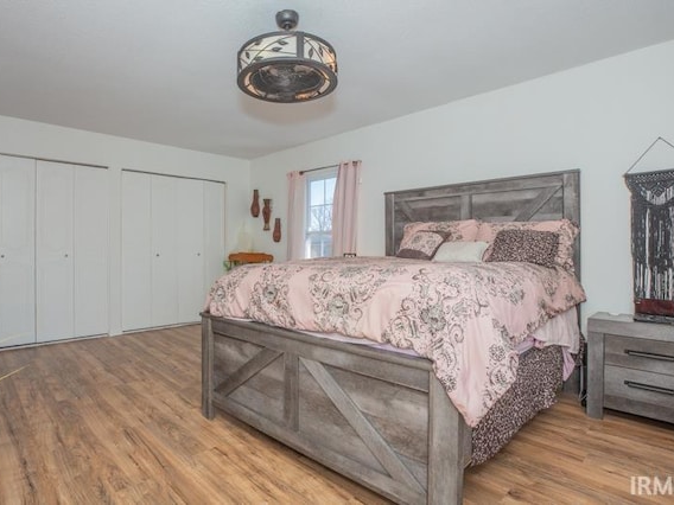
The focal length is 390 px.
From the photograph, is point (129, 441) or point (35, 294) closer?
point (129, 441)

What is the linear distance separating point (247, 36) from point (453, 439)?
2.53 m

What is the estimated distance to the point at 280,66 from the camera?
2.00 meters

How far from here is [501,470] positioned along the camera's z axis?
1.93 meters

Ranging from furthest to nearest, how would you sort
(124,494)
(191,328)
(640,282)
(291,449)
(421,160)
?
(191,328) > (421,160) > (640,282) > (291,449) > (124,494)

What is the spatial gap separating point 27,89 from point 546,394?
4.59 meters

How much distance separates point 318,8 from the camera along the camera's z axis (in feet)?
7.27

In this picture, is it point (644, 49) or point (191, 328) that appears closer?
point (644, 49)

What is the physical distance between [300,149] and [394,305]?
402 centimetres

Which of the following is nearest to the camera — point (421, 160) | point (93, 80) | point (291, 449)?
point (291, 449)

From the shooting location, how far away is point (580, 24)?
2441 mm

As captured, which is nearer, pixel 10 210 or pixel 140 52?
pixel 140 52

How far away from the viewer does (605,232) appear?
9.50 ft

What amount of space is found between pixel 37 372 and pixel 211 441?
218 cm

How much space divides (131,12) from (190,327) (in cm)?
397

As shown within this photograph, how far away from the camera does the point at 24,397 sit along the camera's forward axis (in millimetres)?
2733

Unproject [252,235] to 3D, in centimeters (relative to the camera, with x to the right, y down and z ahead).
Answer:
(-132, -27, 601)

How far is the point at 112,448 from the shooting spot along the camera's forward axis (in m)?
2.08

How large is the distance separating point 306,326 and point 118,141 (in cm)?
417

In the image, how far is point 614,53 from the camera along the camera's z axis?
111 inches

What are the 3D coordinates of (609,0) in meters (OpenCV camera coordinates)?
(1.51, -1.40, 2.22)

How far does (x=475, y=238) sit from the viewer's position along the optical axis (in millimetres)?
3230

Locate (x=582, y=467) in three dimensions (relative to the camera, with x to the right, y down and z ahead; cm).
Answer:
(120, 105, 195)
